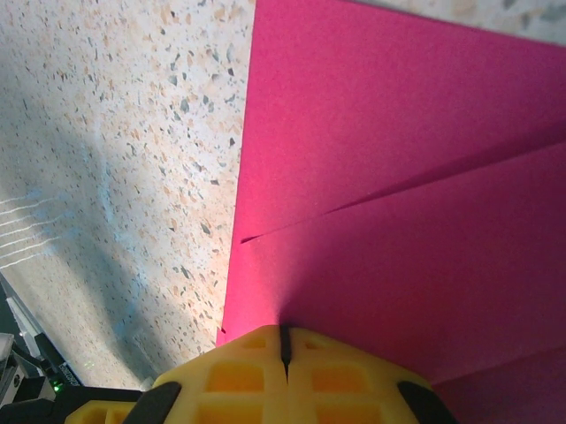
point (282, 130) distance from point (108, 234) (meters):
0.12
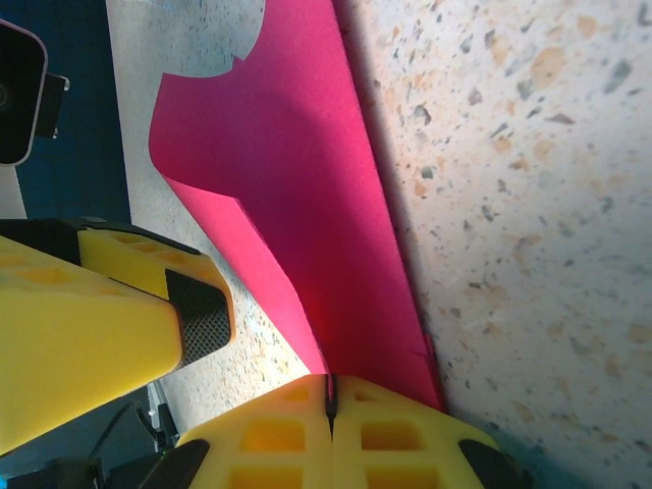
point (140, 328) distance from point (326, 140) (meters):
0.06
